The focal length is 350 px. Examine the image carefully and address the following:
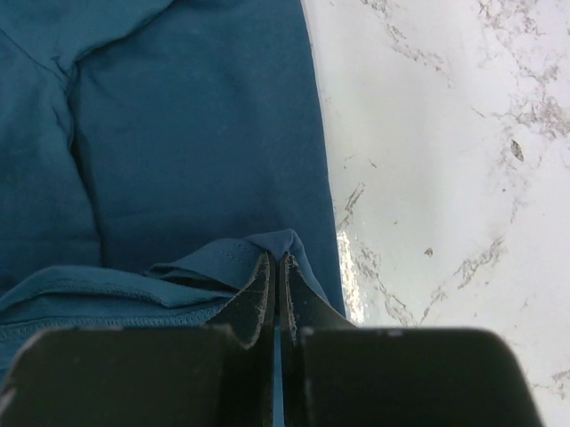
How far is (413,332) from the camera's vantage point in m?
0.034

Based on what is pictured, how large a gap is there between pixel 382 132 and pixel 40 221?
7.95 inches

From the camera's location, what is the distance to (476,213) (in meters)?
0.210

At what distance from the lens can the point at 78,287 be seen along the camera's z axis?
0.154 meters

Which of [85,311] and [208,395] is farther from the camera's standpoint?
[85,311]

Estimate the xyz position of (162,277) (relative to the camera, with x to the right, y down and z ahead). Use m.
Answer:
(-0.057, 0.030, 0.165)

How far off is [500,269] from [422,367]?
218mm

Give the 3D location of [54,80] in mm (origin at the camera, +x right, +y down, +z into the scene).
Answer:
(-118, -69, 177)

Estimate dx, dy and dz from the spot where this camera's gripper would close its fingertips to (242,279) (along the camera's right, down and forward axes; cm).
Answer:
(-1.5, 0.7, 0.0)

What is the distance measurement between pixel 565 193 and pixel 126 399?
261 mm

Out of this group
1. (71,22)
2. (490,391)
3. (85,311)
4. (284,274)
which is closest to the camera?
(490,391)

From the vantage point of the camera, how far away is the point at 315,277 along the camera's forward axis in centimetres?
20.0

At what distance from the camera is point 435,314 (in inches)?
8.38

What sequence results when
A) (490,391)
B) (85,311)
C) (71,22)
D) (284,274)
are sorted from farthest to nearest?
(71,22), (85,311), (284,274), (490,391)

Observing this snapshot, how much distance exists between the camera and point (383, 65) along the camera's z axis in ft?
0.666

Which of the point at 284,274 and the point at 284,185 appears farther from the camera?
the point at 284,185

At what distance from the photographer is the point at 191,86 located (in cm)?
18.9

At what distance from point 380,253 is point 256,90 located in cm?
11.9

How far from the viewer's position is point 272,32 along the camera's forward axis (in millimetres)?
187

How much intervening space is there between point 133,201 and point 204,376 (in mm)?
185

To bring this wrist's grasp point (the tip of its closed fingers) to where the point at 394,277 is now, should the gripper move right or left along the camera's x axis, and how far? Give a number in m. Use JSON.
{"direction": "right", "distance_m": 0.070}

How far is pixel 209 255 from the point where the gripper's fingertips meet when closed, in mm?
31

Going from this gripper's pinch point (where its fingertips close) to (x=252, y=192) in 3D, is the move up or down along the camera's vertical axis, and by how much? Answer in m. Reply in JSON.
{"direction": "up", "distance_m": 0.033}

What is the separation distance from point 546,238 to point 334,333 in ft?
0.779

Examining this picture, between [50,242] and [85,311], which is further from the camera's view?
[50,242]

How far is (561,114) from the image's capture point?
0.207 meters

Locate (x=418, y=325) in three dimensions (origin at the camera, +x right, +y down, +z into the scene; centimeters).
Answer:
(8.3, 6.8, 21.3)
